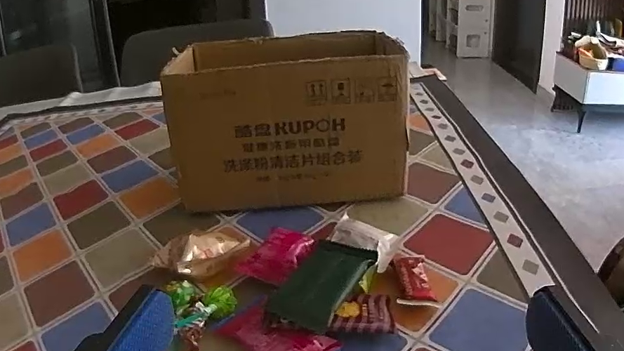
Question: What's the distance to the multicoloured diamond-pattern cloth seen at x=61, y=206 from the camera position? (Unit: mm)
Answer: Approximately 448 millimetres.

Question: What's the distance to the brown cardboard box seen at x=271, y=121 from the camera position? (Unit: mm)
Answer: Approximately 390 millimetres.

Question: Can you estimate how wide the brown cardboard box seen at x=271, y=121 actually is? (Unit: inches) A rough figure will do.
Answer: I'd say 9 inches.

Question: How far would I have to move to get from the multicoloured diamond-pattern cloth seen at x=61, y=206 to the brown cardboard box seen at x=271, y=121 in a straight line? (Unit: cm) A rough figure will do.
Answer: Looks like 31 centimetres.

